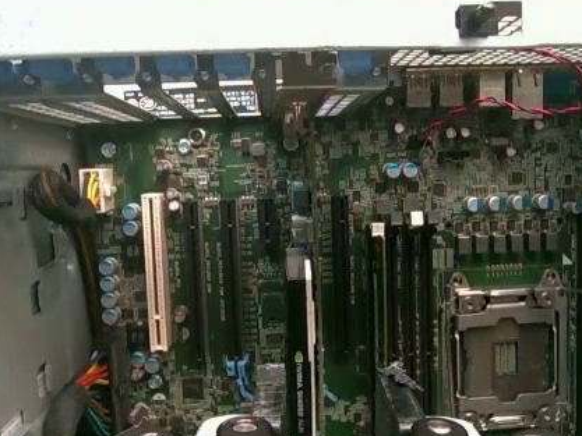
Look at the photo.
the depth at the surface at (x=493, y=335)? Answer: 316mm
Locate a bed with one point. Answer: Bed not visible
At what distance from the camera does the surface at (x=25, y=282) appear? Answer: 241mm
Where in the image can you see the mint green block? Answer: Not in this picture
The CPU socket and the surface at (x=28, y=89): which of them is farther from the lens? Answer: The CPU socket
Tell me the distance from the viewpoint to the gpu. Answer: 238mm
So how far away from us is the motherboard at (x=210, y=291) in this picture? Answer: 311mm
